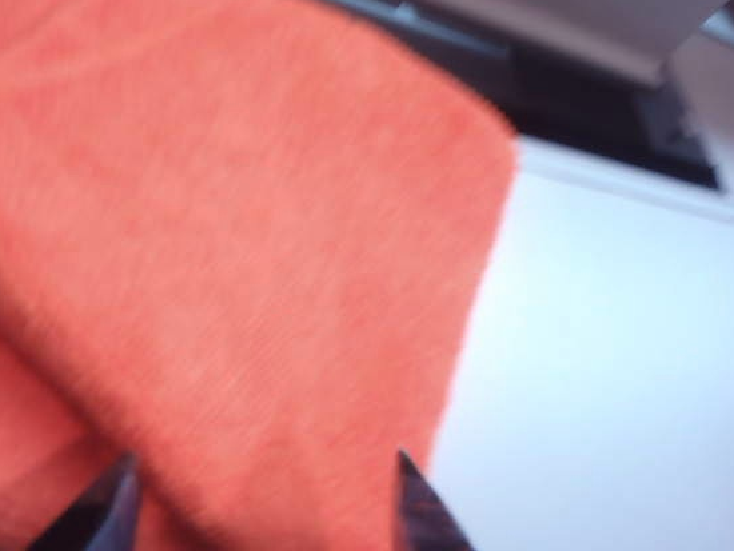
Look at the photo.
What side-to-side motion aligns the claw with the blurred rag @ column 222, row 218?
Left 0.7in
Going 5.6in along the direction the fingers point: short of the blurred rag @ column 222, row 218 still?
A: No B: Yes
A
